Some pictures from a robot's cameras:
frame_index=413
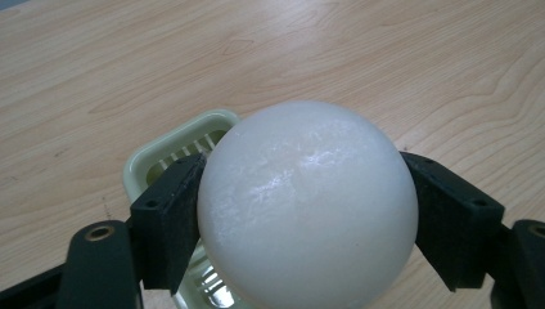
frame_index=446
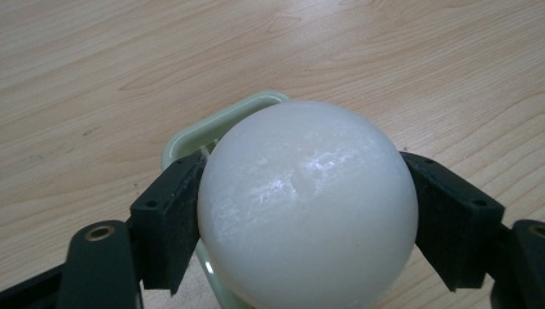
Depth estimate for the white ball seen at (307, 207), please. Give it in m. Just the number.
0.069
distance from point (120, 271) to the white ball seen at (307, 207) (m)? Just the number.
0.042
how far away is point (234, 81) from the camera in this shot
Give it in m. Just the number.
0.210
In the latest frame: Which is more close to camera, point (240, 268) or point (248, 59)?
point (240, 268)
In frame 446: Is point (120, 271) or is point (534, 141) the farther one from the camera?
point (534, 141)
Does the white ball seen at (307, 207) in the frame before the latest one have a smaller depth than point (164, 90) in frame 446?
yes
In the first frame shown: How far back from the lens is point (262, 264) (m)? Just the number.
0.068
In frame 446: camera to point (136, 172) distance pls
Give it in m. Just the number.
0.183
